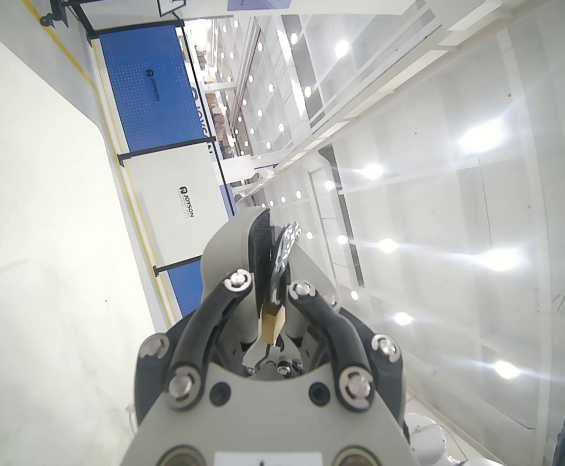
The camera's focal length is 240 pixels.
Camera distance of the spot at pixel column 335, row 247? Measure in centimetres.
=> 976.1 centimetres from the camera.
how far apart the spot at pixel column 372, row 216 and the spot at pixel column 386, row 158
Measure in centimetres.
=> About 195.6 centimetres, straight-line.
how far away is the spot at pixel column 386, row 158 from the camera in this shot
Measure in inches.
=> It's 273.7 inches away.
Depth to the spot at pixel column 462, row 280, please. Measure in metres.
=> It's 5.948 metres away.
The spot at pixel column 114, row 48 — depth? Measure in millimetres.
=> About 2355 millimetres from the camera.
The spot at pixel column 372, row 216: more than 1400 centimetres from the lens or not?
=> no
